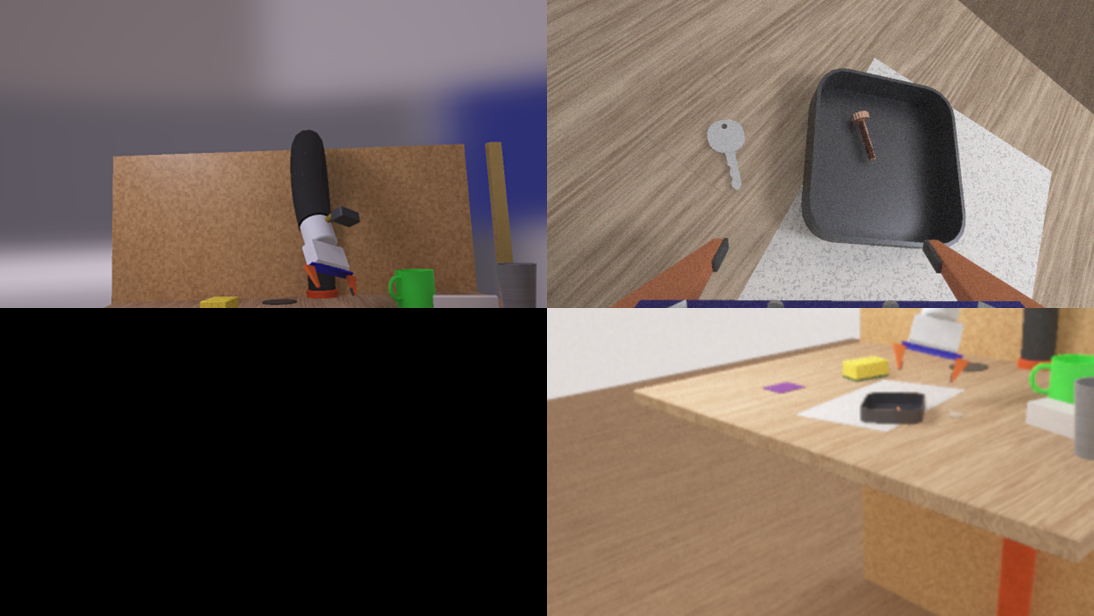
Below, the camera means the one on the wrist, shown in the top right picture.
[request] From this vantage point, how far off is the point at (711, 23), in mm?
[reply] 228
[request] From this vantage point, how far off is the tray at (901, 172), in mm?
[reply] 227
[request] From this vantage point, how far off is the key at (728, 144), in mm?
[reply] 198
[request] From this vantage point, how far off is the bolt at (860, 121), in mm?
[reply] 221
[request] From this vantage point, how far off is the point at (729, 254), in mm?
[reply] 180
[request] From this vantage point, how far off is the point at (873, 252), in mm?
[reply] 204
